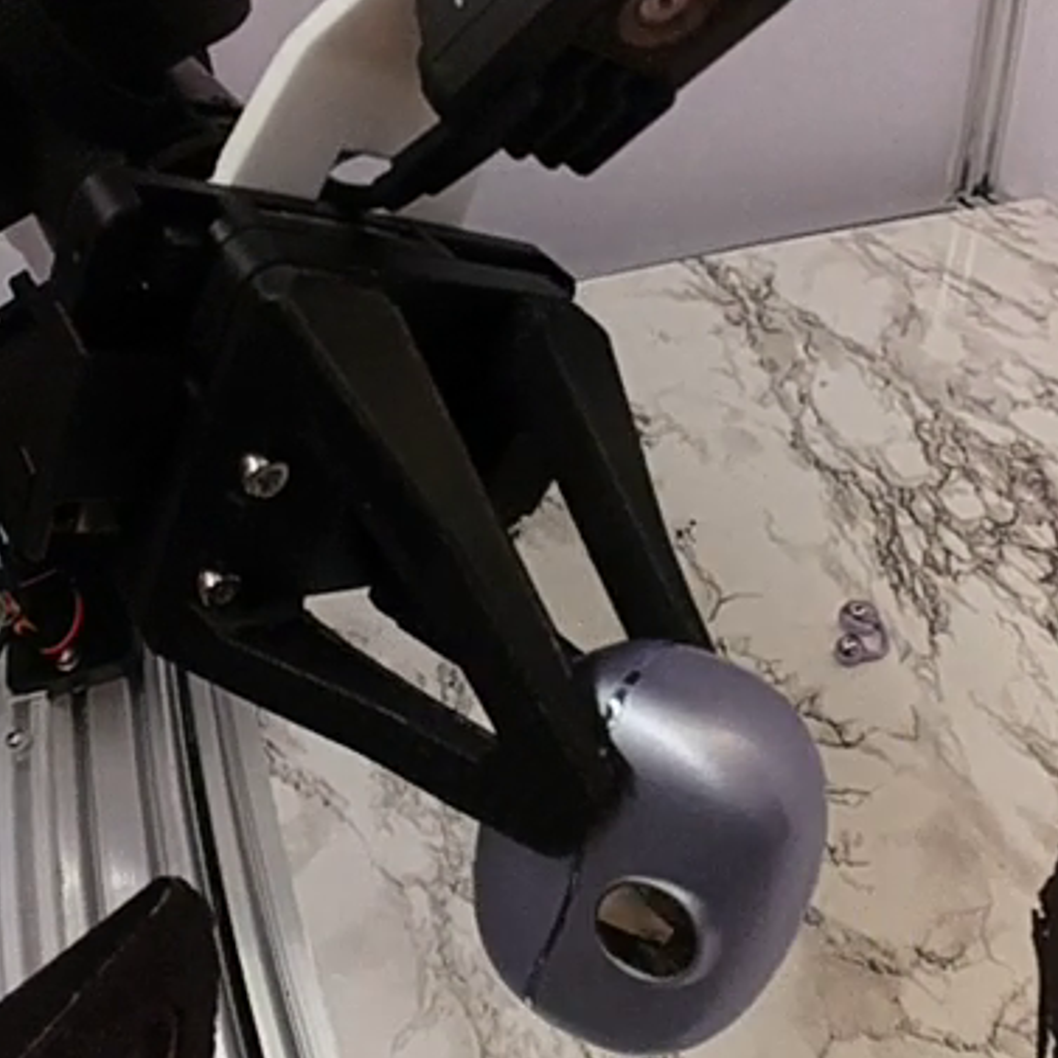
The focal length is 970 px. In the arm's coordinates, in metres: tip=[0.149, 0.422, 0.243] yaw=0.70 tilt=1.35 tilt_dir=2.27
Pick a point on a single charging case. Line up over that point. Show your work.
Single charging case: at (672, 826)
Going straight down, the gripper lands at: (616, 1026)
Gap right in the picture: about 0.007 m
Gap up in the picture: about 0.018 m
Picture right, in the arm's axes = (cos(yaw), sin(yaw)) = (cos(0.70), sin(0.70)) = (0.765, 0.644)
Picture up, in the arm's axes = (-sin(yaw), cos(yaw)) = (-0.644, 0.765)
Move = gap right * picture right + gap up * picture up = 0.007 * (0.765, 0.644) + 0.018 * (-0.644, 0.765) = (-0.006, 0.018) m
New position = tip + move = (0.149, 0.422) + (-0.006, 0.018) = (0.143, 0.440) m
Length of the move = sqrt((-0.006)^2 + 0.018^2) = 0.019 m
Lined up before moving (within 0.02 m)? 0.019 < 0.02, so yes
